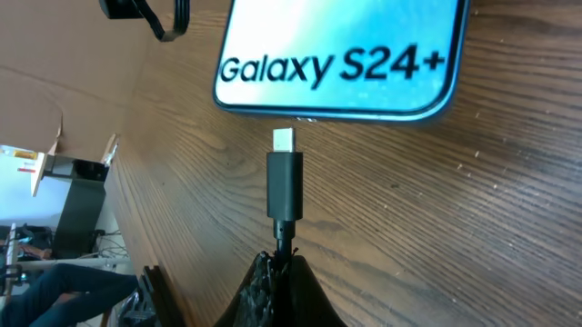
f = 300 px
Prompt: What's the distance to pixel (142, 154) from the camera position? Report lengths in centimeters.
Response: 57 cm

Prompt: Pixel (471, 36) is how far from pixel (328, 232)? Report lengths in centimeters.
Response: 16 cm

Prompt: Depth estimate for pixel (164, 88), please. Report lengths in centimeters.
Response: 55 cm

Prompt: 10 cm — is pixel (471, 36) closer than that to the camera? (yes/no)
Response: no

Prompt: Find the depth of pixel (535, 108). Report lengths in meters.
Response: 0.15 m

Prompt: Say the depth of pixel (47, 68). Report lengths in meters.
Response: 0.59 m

